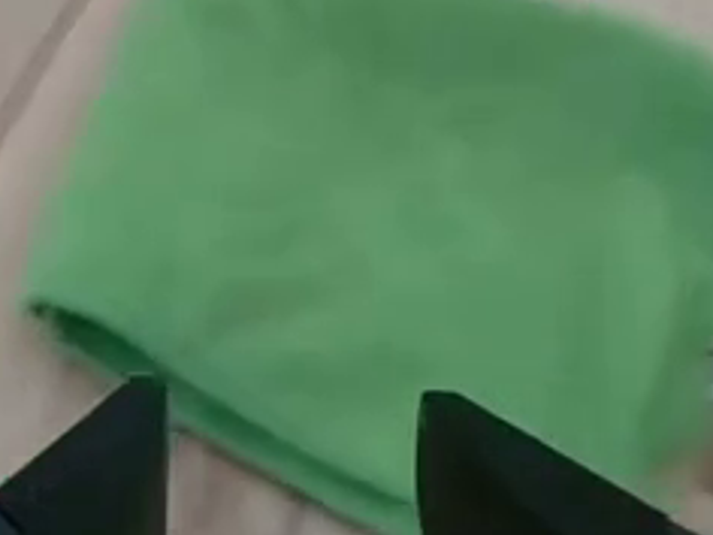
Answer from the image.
point (521,355) camera depth (cm): 28.2
point (297,255) depth (from camera) (cm): 27.4
viewer distance to point (708,113) (cm): 31.1
measured depth of point (273,61) (cm): 29.0
range to point (397,167) (cm): 29.6
depth at point (445,143) (cm): 30.1
